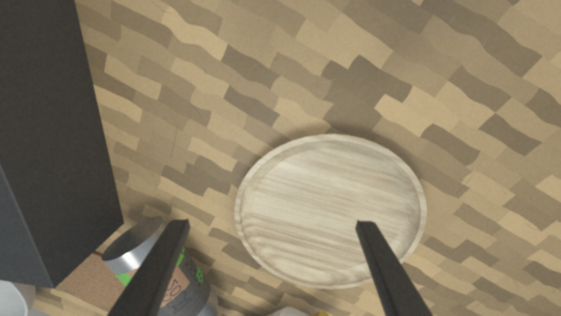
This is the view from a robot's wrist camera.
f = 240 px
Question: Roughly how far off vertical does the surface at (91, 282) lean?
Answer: Around 90 degrees

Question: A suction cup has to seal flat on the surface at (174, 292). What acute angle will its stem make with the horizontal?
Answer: Around 42 degrees

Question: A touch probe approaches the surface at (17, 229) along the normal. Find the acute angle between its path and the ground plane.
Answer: Around 90 degrees

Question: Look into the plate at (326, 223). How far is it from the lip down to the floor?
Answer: Around 1 centimetre

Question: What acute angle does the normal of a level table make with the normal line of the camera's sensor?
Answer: Around 24 degrees

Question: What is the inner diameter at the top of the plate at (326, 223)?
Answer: Around 15 centimetres

